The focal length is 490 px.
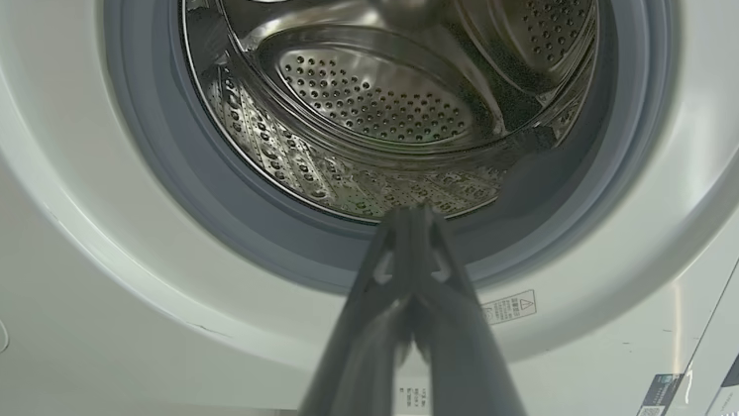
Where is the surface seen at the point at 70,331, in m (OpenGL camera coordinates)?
(-0.256, -0.106, -0.447)

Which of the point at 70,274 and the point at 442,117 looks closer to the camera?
the point at 70,274

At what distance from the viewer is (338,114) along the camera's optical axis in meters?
0.732

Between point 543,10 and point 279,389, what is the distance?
52.7 cm

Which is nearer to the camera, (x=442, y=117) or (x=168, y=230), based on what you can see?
(x=168, y=230)

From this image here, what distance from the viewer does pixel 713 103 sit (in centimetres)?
27.4

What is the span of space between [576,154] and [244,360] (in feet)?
1.052

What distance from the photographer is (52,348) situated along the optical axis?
46.6 cm

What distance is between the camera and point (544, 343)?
0.391 m

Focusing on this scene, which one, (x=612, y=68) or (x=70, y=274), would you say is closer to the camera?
(x=612, y=68)

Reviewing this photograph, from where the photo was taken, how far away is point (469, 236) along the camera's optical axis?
15.68 inches

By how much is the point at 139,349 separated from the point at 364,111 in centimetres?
43.0

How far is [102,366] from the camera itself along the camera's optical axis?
47.3 cm

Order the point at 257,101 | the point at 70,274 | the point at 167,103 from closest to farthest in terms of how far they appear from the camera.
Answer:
the point at 167,103 → the point at 70,274 → the point at 257,101

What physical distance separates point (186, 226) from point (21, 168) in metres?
0.113

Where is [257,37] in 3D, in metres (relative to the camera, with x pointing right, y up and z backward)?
(-0.151, 0.231, -0.671)

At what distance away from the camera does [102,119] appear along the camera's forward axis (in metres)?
0.344

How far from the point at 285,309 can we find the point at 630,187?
0.945 feet

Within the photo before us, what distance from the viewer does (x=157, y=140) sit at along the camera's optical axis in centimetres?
34.7

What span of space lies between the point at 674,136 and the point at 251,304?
34.6 centimetres

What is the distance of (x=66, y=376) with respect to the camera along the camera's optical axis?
19.31 inches

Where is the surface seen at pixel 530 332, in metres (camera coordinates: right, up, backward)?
(0.133, -0.104, -0.397)

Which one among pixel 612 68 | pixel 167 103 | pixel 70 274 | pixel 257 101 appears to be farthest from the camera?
pixel 257 101
